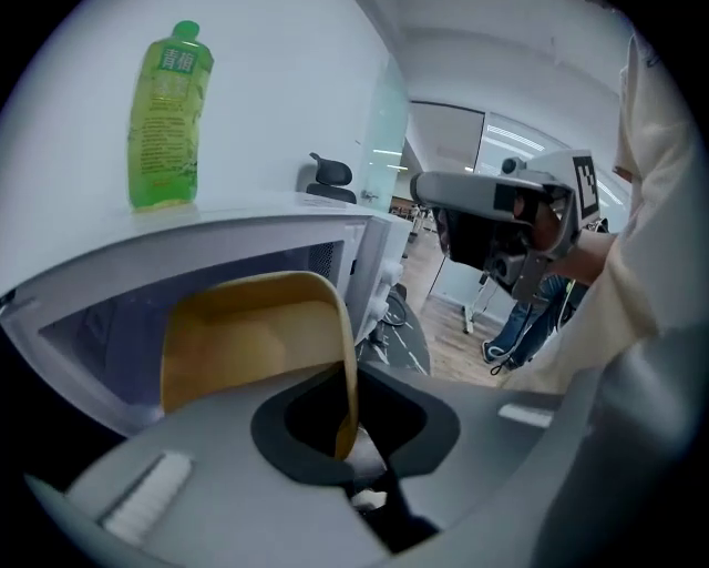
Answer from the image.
From this vantage point, how far off is pixel column 304, row 186? Measure in m. Format: JSON
Answer: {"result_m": 0.9}
What's the distance between pixel column 485, row 374 and pixel column 304, row 186? Measure in m. Format: JSON
Answer: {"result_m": 2.4}
How far away from the viewer does pixel column 359, row 198 sit? Measure in m. Format: JSON
Answer: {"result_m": 1.3}
How far back is pixel column 417, row 295 relative to pixel column 392, row 153, as seen by the camera? Measure in m. Format: JSON
Answer: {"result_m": 0.7}
Need to know how much deeper pixel column 485, row 374 is than pixel column 371, row 135. Measure in m. Format: JSON
Answer: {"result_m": 0.3}
Tell me how far it is between pixel column 359, row 198 and the container near column 249, row 334. Measure in m. Format: JSON
Answer: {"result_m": 1.4}
Measure how far pixel column 392, row 153 and pixel column 470, row 287 are from each other. Measure in m. Format: JSON
Answer: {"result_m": 2.1}
Estimate how far from the lens pixel column 470, row 287 is. Measure in m. Format: JSON
Answer: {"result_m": 2.2}
